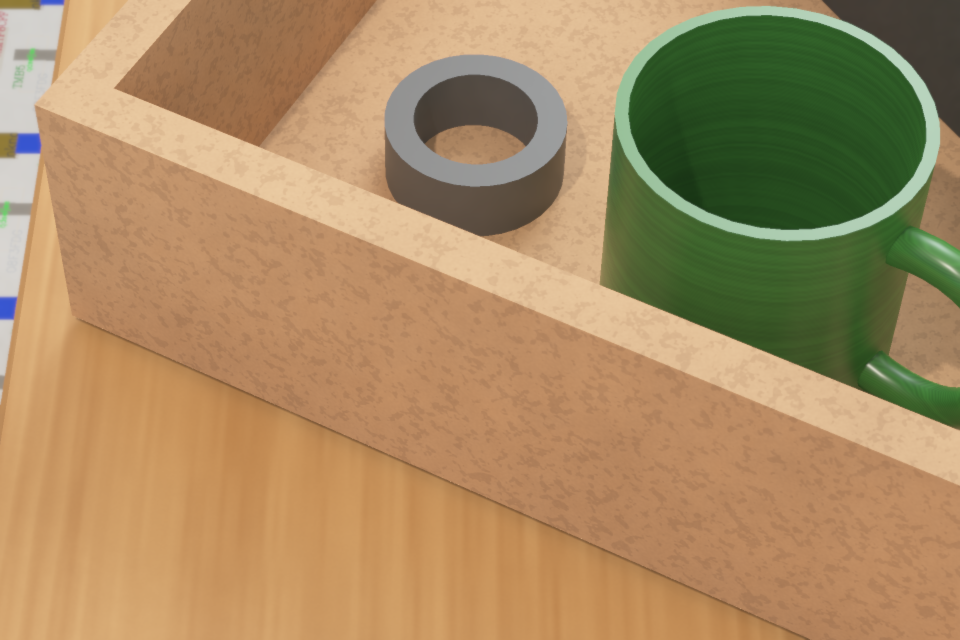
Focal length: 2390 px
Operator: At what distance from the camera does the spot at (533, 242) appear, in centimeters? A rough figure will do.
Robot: 61 cm or so.
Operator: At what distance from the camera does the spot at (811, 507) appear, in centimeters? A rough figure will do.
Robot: 51 cm or so.
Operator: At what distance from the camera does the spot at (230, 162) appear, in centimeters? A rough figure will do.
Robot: 53 cm or so.
